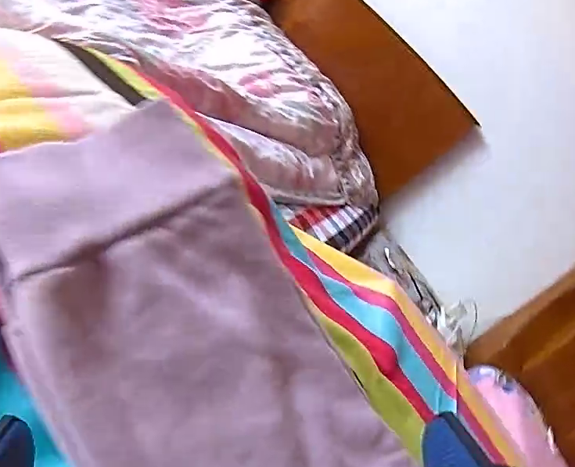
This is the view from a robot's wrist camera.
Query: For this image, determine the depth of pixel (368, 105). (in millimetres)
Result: 1607 millimetres
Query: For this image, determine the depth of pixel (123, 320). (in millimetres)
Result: 177 millimetres
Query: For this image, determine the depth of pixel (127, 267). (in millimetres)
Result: 191 millimetres
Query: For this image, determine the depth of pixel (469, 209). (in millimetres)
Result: 1633 millimetres
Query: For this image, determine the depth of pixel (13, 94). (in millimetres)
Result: 226 millimetres
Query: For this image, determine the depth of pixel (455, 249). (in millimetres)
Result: 1677 millimetres
